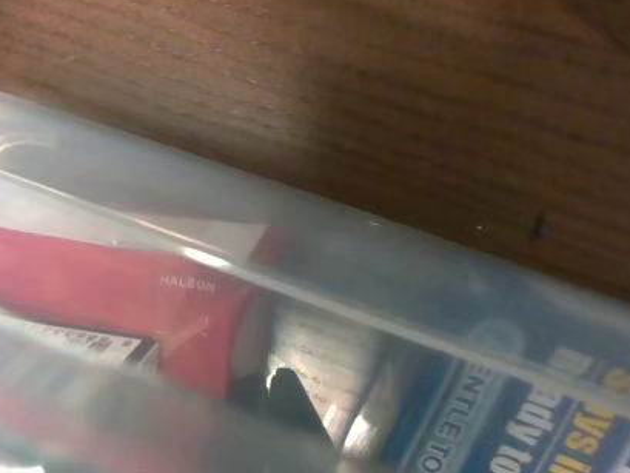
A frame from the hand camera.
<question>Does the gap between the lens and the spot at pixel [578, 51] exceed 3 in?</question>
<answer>yep</answer>
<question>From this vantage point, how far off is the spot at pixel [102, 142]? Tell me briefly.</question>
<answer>The depth of the spot at pixel [102, 142] is 11.1 cm.</answer>
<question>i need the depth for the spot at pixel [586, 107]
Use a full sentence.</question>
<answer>The range from the camera to the spot at pixel [586, 107] is 10.3 cm.</answer>
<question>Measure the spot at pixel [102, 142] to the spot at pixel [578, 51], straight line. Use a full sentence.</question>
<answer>The 3D distance between the spot at pixel [102, 142] and the spot at pixel [578, 51] comes to 10.1 cm.</answer>
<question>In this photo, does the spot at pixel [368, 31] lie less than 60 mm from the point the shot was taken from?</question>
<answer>nope</answer>
